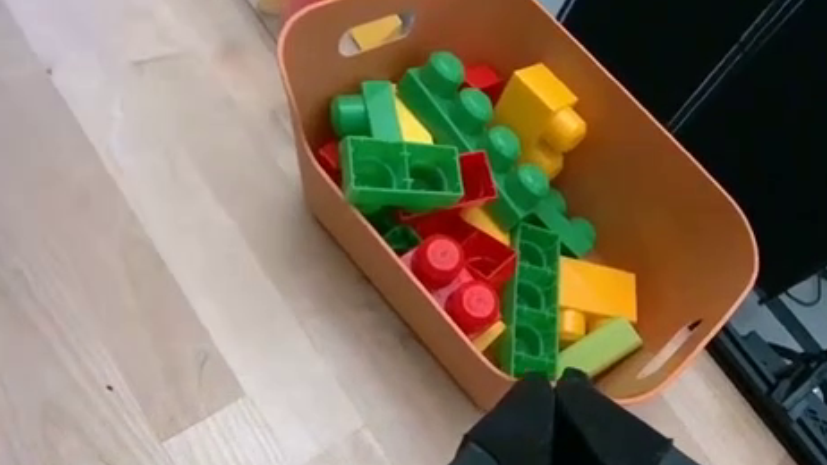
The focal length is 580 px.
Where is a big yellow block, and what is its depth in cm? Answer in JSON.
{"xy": [537, 99], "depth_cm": 37.8}
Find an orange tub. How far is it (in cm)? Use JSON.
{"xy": [632, 181], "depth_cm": 39.2}
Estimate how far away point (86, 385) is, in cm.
30.3
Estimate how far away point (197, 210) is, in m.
0.367
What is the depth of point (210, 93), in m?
0.408
